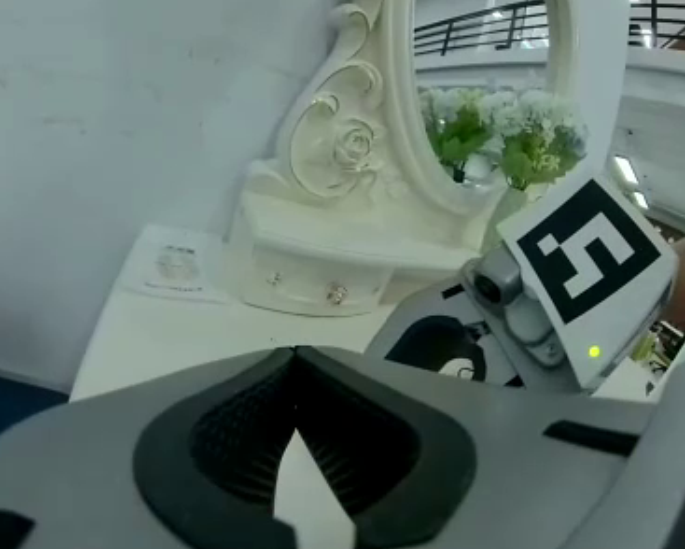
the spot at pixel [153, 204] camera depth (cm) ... 31.5
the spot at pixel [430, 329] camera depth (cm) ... 18.9
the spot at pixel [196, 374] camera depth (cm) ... 8.5
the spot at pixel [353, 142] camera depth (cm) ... 33.4
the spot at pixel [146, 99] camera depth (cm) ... 24.5
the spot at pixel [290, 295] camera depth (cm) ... 29.1
